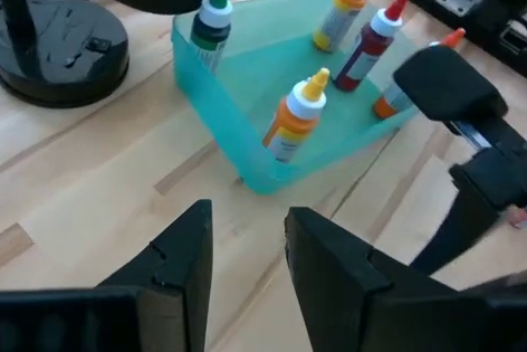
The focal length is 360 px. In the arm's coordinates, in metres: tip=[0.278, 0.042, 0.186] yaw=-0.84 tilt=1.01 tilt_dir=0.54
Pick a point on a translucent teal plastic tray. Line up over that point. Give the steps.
Translucent teal plastic tray: pixel (270, 56)
Going straight down, the gripper lands at: (159, 331)
Gap right in the image ≈ 0.098 m
Gap up in the image ≈ 0.301 m
Image right, in the arm's axes = (cos(yaw), sin(yaw)) = (cos(-0.84), sin(-0.84)) = (0.667, -0.745)
Image up, in the arm's axes = (-sin(yaw), cos(yaw)) = (0.745, 0.667)
Move = gap right × image right + gap up × image up = 0.098 × (0.667, -0.745) + 0.301 × (0.745, 0.667) = (0.290, 0.128) m
Target = tip + move = (0.278, 0.042) + (0.290, 0.128) = (0.568, 0.170) m
Distance to move = √(0.290² + 0.128²) = 0.317 m
Lined up to begin with (within 0.02 m)? 0.317 ≥ 0.02, so no
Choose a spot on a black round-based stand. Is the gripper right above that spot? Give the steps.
Black round-based stand: pixel (57, 38)
Going straight down, the gripper lands at: (159, 331)
Gap right in the image ≈ -0.126 m
Gap up in the image ≈ 0.237 m
Image right, in the arm's axes = (cos(yaw), sin(yaw)) = (cos(-0.84), sin(-0.84)) = (0.667, -0.745)
Image up, in the arm's axes = (-sin(yaw), cos(yaw)) = (0.745, 0.667)
Move = gap right × image right + gap up × image up = -0.126 × (0.667, -0.745) + 0.237 × (0.745, 0.667) = (0.093, 0.252) m
Target = tip + move = (0.278, 0.042) + (0.093, 0.252) = (0.371, 0.294) m
Distance to move = √(0.093² + 0.252²) = 0.269 m
Lined up (within 0.02 m)? 0.269 ≥ 0.02, so no
